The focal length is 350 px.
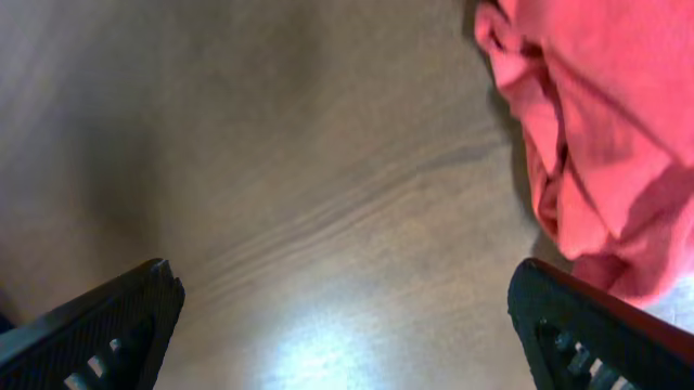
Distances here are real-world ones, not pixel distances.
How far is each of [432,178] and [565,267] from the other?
0.108 m

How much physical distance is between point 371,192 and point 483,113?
0.317 ft

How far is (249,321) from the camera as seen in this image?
1.177 feet

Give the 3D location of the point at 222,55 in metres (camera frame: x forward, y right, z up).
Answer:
(0.283, -0.098, 0.112)

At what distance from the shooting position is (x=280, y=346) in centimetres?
35.4

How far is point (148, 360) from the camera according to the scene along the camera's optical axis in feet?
0.285

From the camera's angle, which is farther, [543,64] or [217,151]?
[217,151]

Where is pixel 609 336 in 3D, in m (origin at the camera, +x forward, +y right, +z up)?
(0.066, 0.050, -0.027)

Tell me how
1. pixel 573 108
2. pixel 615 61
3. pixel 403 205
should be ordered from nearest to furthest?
1. pixel 615 61
2. pixel 573 108
3. pixel 403 205

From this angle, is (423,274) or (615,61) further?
(423,274)

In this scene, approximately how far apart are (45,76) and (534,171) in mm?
464

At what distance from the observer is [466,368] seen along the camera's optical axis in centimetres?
28.7

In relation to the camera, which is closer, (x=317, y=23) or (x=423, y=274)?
(x=317, y=23)

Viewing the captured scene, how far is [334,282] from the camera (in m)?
0.308

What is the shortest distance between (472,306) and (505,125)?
138 millimetres

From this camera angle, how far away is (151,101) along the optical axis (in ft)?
1.057

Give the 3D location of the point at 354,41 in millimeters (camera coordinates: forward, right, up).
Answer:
(245, 7, 106)

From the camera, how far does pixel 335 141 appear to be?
0.270m

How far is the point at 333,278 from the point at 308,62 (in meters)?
0.179

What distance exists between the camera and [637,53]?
146 mm

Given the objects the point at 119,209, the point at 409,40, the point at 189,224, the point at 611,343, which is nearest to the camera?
the point at 611,343

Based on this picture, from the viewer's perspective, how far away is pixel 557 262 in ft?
0.785

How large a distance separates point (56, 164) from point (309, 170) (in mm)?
319
